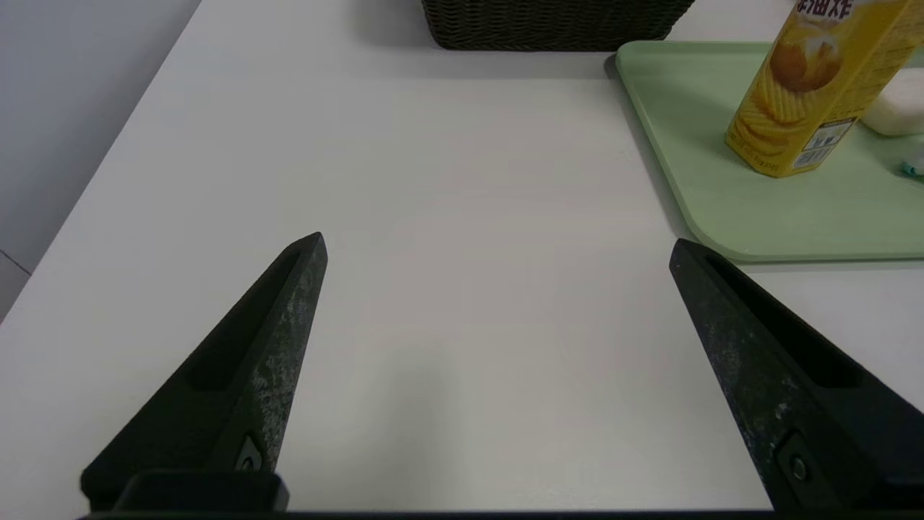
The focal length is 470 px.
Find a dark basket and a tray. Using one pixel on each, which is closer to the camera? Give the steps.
Dark basket: at (473, 24), depth ≈ 43.0 cm
Tray: at (839, 211), depth ≈ 33.7 cm
Compare the depths: 33.7 < 43.0
Closer: tray
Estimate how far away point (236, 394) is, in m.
0.074
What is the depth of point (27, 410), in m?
0.237
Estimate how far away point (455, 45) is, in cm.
45.2
